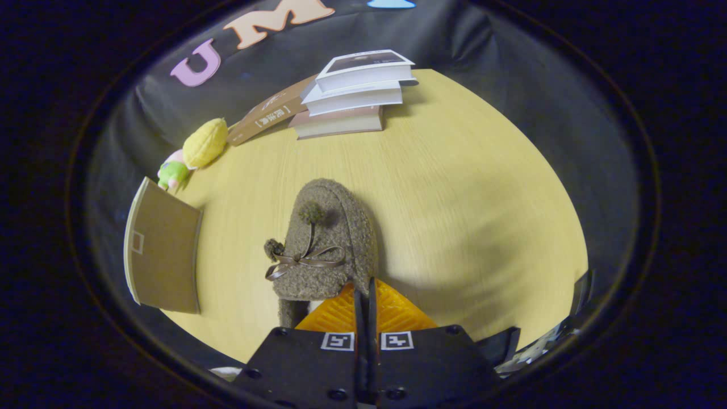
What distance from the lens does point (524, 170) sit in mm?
209

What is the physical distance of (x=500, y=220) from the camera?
19.3 cm

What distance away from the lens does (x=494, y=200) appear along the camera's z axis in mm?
205

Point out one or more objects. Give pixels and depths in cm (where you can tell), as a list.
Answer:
- brown storage box (162,255)
- fuzzy brown shoe (327,239): 14.9 cm
- slim brown carton (267,116): 31.0 cm
- yellow plush toy (204,142)
- wooden table (483,199): 20.9 cm

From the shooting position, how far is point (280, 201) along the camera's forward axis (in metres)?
0.270

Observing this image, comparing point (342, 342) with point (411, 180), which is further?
point (411, 180)

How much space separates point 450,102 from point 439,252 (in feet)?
1.104

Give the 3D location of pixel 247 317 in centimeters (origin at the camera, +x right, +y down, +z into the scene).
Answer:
(-18.7, 18.8, 19.7)

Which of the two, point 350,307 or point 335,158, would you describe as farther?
point 335,158

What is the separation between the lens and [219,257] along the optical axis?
0.252 meters

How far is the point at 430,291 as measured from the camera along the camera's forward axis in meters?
0.176

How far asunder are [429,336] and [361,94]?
339 mm

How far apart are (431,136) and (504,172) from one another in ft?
0.435

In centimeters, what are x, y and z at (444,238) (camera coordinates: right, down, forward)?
(8.8, 3.6, 20.0)

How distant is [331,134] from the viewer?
0.304m

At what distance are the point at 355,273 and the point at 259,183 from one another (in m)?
0.277

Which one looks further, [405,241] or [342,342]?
[405,241]

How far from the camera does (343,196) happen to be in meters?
0.171
